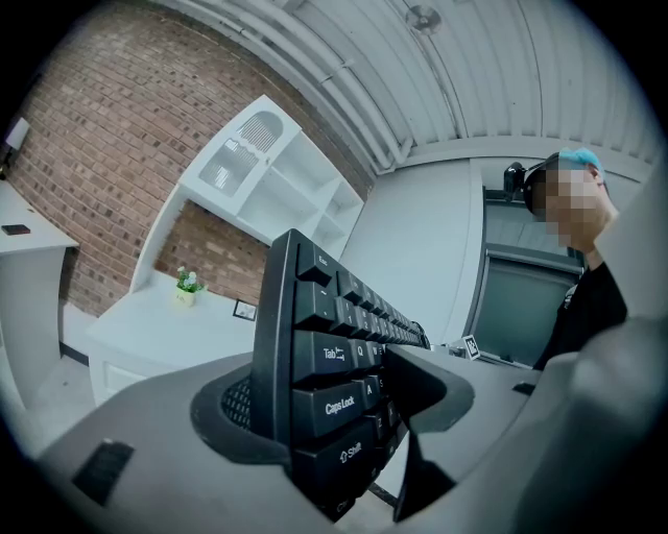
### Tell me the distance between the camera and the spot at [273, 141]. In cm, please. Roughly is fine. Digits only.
65

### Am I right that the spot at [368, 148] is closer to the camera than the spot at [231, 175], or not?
No

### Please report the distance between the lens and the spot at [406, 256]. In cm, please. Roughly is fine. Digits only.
112

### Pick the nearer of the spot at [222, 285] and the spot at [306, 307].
spot at [306, 307]

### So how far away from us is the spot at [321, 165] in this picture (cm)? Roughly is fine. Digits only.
95

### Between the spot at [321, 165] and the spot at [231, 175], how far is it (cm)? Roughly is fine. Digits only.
60

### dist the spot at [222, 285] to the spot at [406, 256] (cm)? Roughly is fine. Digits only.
130

